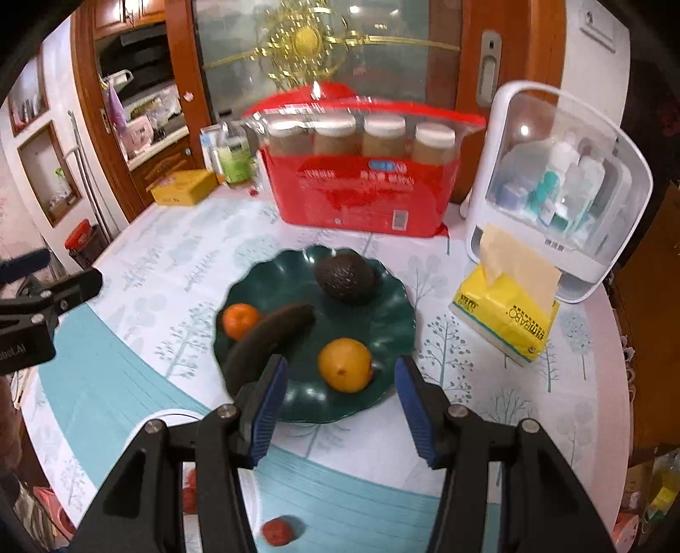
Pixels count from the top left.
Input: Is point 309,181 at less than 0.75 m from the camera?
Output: Yep.
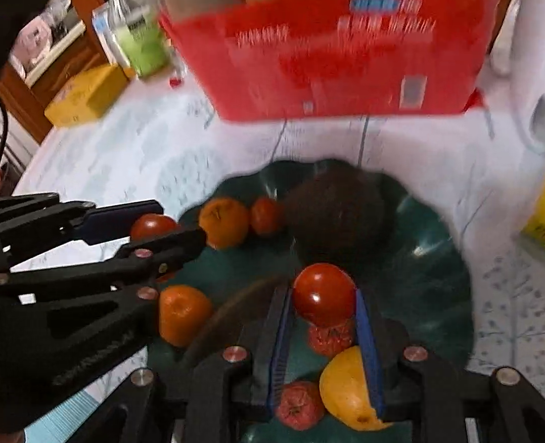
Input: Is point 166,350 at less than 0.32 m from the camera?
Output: Yep.
